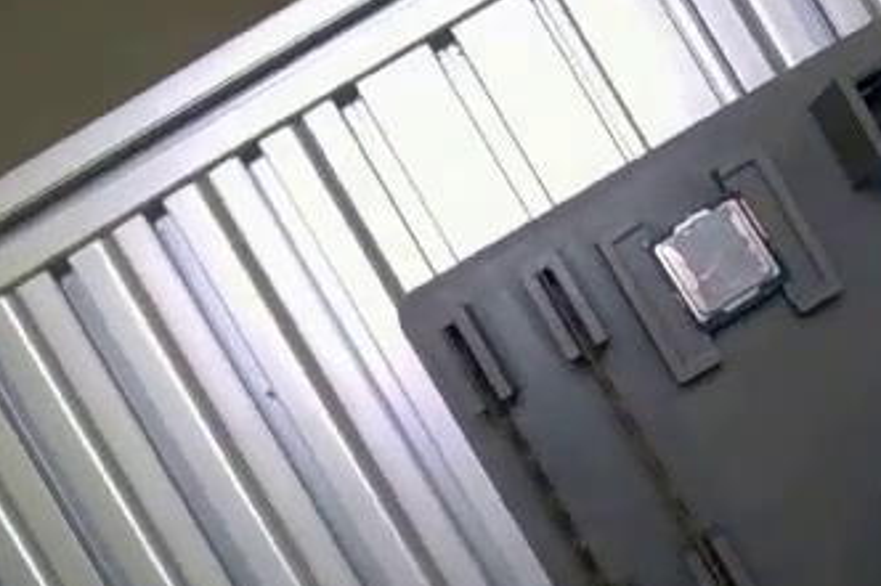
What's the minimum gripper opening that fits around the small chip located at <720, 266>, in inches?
~1.4 in
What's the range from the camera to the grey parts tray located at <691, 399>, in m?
~0.363 m
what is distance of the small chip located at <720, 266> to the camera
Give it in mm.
~351 mm
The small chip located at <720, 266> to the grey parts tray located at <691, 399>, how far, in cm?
~4.7 cm
